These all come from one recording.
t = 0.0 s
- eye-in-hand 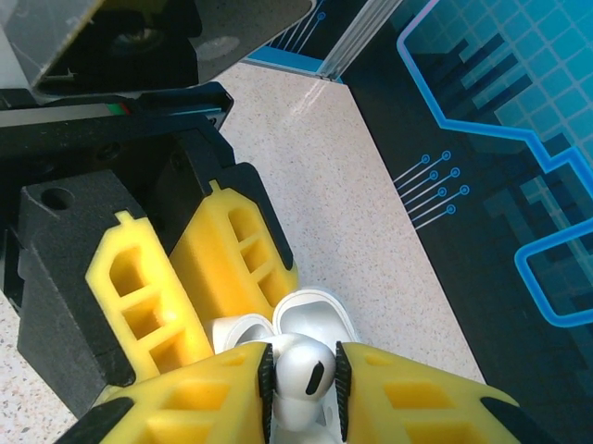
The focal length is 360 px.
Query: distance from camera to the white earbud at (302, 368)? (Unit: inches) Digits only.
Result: 3.2
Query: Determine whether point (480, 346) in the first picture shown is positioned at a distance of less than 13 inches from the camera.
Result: no
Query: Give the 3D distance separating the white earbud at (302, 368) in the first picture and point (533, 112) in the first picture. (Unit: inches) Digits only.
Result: 24.6
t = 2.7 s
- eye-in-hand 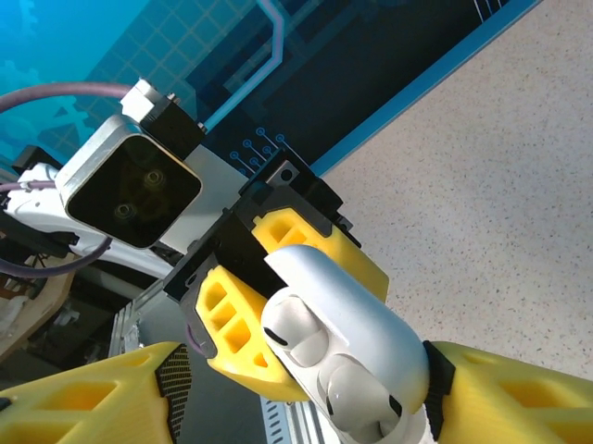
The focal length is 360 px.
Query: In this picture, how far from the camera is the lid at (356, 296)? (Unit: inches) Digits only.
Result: 3.6
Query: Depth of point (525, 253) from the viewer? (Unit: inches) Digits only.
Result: 16.3
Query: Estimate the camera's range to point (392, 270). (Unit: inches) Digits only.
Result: 20.3
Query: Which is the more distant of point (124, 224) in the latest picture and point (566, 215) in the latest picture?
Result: point (566, 215) in the latest picture
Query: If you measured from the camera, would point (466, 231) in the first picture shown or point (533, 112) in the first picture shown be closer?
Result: point (533, 112) in the first picture shown
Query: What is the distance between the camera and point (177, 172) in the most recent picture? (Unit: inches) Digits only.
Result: 5.9
